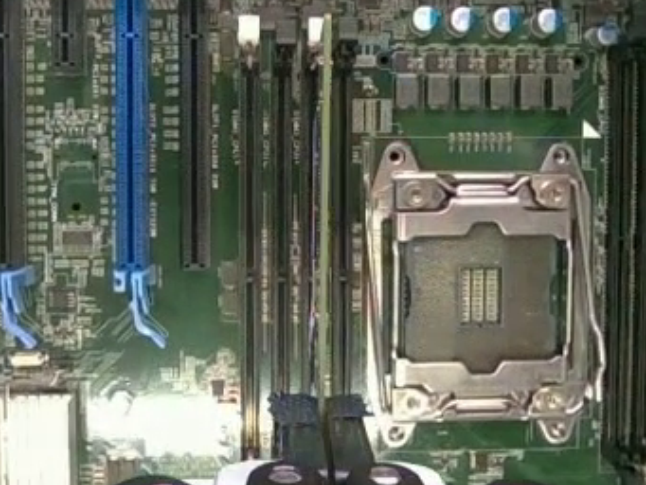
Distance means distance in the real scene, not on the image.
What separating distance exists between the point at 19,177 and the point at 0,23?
5.0 cm

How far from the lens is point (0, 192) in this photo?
0.791 ft

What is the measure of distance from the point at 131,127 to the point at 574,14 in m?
0.155

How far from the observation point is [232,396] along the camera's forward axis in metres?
0.257

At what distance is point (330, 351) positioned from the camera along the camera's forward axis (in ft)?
0.842

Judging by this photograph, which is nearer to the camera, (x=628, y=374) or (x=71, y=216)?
(x=71, y=216)

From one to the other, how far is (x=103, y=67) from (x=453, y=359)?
154 millimetres

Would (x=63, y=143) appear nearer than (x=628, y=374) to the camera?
Yes

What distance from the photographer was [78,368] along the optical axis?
0.252 meters

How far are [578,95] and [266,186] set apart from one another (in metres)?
0.111

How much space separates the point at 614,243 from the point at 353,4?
4.72 inches

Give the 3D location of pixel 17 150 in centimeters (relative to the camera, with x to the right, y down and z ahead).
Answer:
(-10.1, -3.0, 24.1)

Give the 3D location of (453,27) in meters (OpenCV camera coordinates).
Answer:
(0.043, -0.071, 0.243)

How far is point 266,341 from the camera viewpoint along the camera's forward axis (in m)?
0.254

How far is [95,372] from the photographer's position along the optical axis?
0.252 m

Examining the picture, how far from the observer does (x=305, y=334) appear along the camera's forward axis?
0.838 ft

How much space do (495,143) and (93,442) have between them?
170 mm

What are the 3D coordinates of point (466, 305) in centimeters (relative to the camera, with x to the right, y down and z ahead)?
(4.9, 2.1, 25.8)

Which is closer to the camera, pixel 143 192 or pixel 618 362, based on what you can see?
pixel 143 192

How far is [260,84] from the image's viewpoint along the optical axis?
0.803ft

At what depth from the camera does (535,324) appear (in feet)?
0.857
